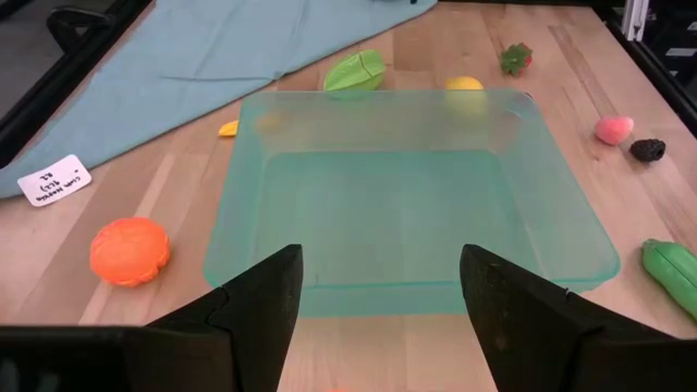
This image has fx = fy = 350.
**Question:** Is a small leftward camera yaw a good way to centre the orange fruit near (129, 249)?
**Answer:** yes

**Question:** Would you be wrong to say the orange fruit near (129, 249) is in neither the centre nor the right of the picture?
**Answer:** no

